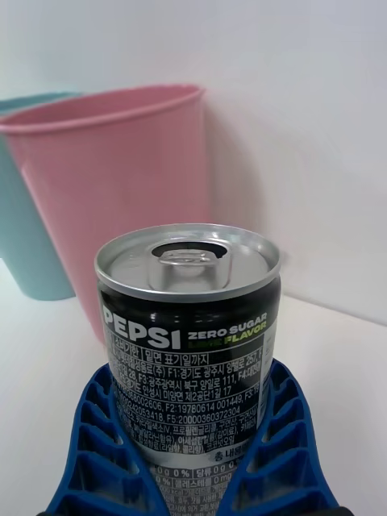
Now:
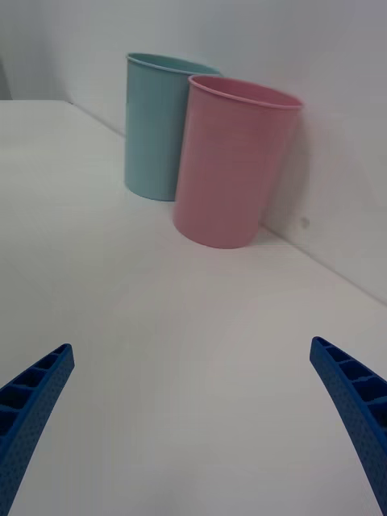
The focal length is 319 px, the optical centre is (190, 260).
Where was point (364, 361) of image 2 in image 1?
out of view
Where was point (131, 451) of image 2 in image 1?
out of view
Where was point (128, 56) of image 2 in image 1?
out of view
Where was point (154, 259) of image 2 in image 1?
[64, 425]
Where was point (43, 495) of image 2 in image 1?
out of view
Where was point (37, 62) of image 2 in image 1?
out of view
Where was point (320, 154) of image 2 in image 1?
[263, 150]
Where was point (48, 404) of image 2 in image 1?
on the gripper
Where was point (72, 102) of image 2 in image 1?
out of view
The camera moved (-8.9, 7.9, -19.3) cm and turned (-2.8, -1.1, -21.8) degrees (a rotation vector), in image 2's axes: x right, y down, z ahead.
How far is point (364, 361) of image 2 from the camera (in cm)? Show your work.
Same point in image 1: out of view, so can't triangulate
Estimated depth ≈ 37.7 cm
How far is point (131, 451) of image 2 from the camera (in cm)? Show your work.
Same point in image 1: out of view, so can't triangulate
Estimated depth ≈ 25.9 cm
